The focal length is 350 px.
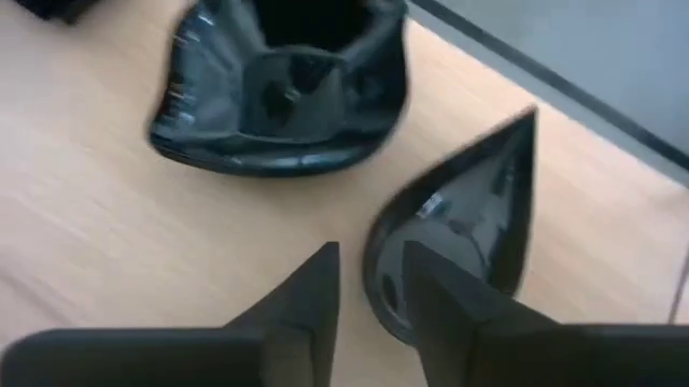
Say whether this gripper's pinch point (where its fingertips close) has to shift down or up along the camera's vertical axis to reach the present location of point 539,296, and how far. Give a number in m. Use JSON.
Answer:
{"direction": "down", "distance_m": 0.024}

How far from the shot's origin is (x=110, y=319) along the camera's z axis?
0.417 ft

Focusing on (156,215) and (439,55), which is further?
(439,55)

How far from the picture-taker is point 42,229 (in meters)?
0.133

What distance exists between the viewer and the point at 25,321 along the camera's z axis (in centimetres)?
12.3

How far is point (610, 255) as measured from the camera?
0.159 metres

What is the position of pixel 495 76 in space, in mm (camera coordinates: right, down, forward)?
(79, -62, 180)

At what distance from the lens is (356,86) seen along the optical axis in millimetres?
138

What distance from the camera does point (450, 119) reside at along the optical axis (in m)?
0.169

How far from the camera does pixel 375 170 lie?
0.157m

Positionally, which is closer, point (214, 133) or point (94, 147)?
point (214, 133)

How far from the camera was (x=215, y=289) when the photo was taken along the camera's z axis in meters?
0.134

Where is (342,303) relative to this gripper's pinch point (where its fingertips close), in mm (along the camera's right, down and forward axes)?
(-10, 24, 29)

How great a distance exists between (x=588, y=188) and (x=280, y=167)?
148 millimetres

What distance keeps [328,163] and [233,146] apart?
0.112 ft

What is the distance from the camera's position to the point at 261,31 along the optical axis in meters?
0.143

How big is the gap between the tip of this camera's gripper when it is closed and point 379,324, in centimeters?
4.3

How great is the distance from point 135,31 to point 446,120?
15.3 centimetres

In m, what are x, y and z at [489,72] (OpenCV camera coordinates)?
(0.076, -0.065, 0.180)

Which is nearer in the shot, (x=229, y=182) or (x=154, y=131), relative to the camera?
(x=154, y=131)

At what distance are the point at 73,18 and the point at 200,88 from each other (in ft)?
0.285

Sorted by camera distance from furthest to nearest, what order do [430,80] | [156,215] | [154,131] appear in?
[430,80] → [156,215] → [154,131]

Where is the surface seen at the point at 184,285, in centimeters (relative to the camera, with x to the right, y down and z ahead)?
(-6.0, 3.4, 13.3)

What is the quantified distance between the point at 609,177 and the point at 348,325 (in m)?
0.147

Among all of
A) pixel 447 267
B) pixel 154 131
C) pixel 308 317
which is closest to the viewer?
pixel 308 317

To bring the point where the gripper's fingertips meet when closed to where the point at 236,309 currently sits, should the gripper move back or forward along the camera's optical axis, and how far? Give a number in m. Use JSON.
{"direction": "forward", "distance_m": 0.024}

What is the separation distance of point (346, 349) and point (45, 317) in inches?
4.31
